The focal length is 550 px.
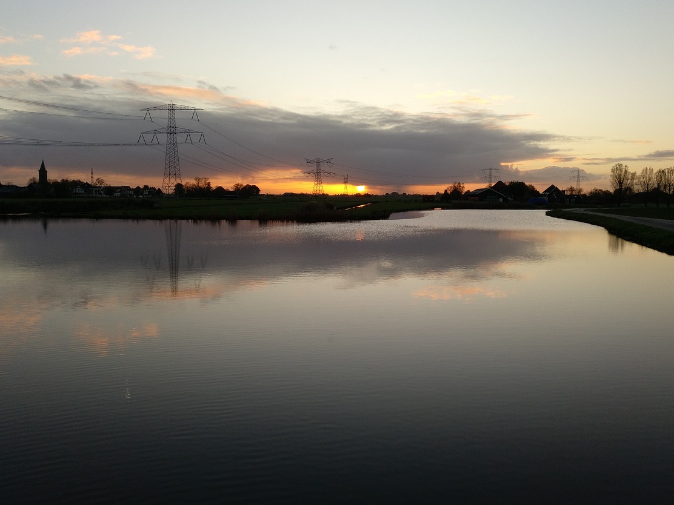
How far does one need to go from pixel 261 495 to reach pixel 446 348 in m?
6.73

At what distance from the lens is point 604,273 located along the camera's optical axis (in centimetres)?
2399

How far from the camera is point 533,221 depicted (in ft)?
226

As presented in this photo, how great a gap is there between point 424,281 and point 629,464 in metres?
14.5

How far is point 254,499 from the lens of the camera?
6.37 metres

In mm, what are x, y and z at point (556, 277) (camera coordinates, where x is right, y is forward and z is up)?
(9068, 22591, -1042)

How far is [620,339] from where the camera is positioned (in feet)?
42.9

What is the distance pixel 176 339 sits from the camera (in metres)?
13.3

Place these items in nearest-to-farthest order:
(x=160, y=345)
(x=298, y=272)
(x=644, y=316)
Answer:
(x=160, y=345) < (x=644, y=316) < (x=298, y=272)

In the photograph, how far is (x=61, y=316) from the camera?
15.9 meters

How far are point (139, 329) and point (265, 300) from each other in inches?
181

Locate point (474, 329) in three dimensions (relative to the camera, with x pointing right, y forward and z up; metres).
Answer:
(3.47, 13.92, -1.96)

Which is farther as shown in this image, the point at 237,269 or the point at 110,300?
the point at 237,269

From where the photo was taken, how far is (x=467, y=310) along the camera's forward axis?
633 inches

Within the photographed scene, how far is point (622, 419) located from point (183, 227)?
51.6 meters

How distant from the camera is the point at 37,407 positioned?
9.06 meters

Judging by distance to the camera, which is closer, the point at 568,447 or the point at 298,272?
the point at 568,447

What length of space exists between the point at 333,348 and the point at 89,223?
186 feet

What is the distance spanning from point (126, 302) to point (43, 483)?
38.3 ft

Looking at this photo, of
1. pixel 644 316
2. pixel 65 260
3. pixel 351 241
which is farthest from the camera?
pixel 351 241

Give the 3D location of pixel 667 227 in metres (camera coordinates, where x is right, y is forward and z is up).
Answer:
(28.24, 46.51, 2.14)

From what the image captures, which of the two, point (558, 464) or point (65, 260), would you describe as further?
point (65, 260)

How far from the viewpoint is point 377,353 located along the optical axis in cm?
1193
